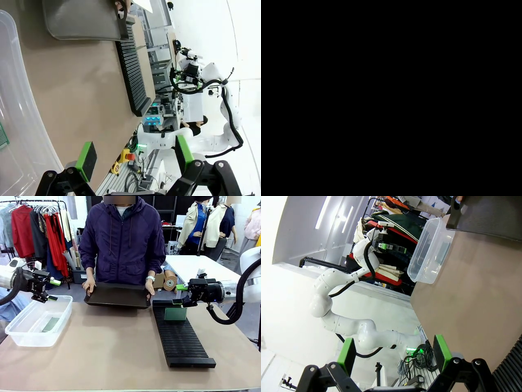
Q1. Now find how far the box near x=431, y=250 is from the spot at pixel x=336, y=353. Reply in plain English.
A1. The straight-line distance between the spot at pixel x=336, y=353 and the box near x=431, y=250 is 225 cm.

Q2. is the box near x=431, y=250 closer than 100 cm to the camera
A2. yes

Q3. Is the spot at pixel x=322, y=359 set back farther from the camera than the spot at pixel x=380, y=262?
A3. yes

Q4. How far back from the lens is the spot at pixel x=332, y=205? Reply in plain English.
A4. The spot at pixel x=332, y=205 sits 303 cm from the camera.

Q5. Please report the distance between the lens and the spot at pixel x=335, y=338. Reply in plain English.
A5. Measured from the camera, the spot at pixel x=335, y=338 is 211 cm away.

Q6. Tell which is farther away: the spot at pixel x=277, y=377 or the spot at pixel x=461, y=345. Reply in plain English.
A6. Out of the spot at pixel x=277, y=377 and the spot at pixel x=461, y=345, the one further from the camera is the spot at pixel x=277, y=377.

